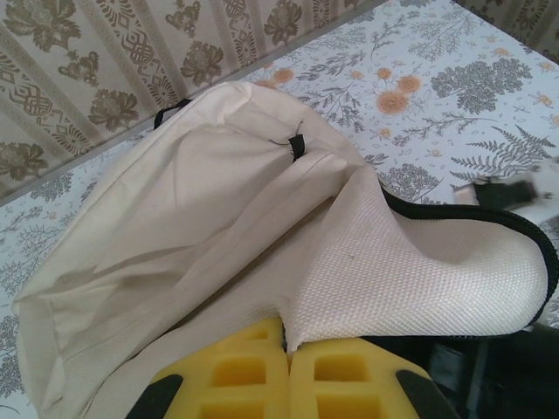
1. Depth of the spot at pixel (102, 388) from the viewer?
283 mm
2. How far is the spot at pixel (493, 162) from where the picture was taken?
394 mm
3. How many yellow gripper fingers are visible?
There are two yellow gripper fingers visible.
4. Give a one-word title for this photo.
Fabric
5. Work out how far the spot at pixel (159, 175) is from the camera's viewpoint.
360 mm
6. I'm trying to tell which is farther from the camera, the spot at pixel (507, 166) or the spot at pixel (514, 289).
the spot at pixel (507, 166)
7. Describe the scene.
A cream-coloured fabric item with black edging lies crumpled on a white surface with a floral and leaf pattern. Behind it is beige patterned wallpaper with brown flowers and stripes. Yellow gripper fingers reach in from the bottom of the view.
